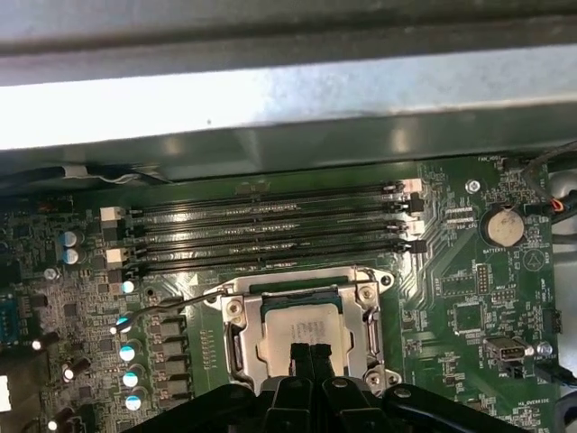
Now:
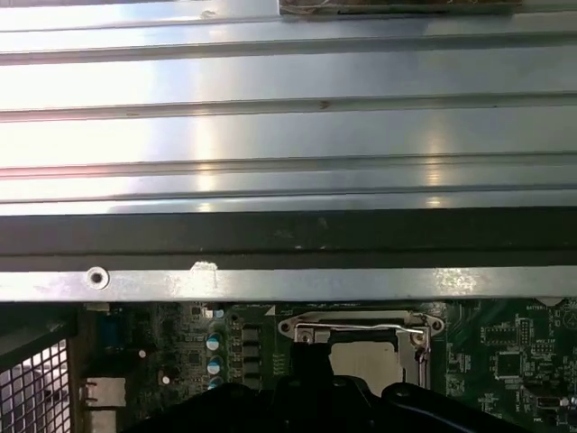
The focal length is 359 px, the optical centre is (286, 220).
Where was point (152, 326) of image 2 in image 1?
[52, 311]
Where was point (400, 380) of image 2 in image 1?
[348, 346]
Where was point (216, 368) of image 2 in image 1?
[131, 353]
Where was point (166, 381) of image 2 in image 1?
[69, 375]
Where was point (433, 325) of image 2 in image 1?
[381, 280]
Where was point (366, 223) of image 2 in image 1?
moved
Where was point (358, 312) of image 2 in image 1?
[294, 273]
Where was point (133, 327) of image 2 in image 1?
[28, 316]
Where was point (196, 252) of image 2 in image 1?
moved
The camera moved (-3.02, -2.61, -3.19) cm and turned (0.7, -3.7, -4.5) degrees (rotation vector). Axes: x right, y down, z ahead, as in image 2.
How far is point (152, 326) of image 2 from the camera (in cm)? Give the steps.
Match in image 1: (52, 311)
Lens distortion: small
Corrected for the turn = (52, 311) rotated by (-0.7, 3.7, 4.5) degrees = (77, 295)
Disparity in x = 77 - 152 = -75 px
Pixels from centre = 77 - 286 = -209 px
Depth = (focal length * move right - pixels from centre * move ahead) / disparity = (359 * (-3.02) - (-209) * (-3.19)) / (-75) = (-1084.18 - 666.71) / (-75) = -1750.89 / (-75) = 23.3 cm
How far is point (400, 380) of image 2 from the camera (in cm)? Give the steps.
Match in image 1: (348, 346)
Lens distortion: small
Corrected for the turn = (348, 346) rotated by (-0.7, 3.7, 4.5) degrees = (362, 358)
Disparity in x = 362 - 400 = -38 px
Pixels from centre = 362 - 286 = 76 px
Depth = (focal length * move right - pixels from centre * move ahead) / disparity = (359 * (-3.02) - 76 * (-3.19)) / (-38) = (-1084.18 - (-242.44)) / (-38) = -841.74 / (-38) = 22.2 cm
